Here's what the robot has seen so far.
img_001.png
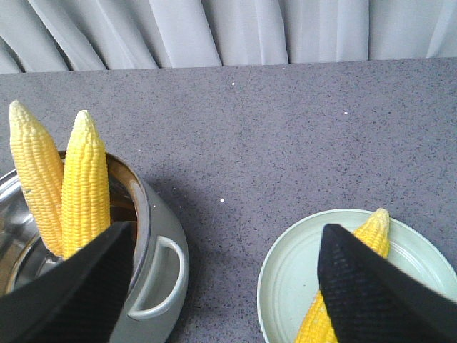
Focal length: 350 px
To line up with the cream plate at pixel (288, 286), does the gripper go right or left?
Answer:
Right
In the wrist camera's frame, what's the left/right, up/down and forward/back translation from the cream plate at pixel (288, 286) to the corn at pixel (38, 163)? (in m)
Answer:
0.255m to the left, then 0.134m up, then 0.031m back
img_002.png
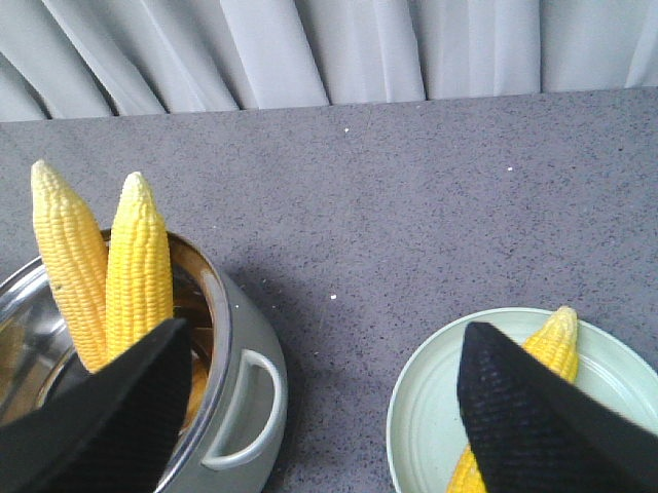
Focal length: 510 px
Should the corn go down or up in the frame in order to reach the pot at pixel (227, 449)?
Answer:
Down
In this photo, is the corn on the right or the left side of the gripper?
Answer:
Left
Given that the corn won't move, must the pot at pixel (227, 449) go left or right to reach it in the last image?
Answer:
Left
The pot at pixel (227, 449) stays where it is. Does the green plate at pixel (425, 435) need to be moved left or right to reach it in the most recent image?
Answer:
Left
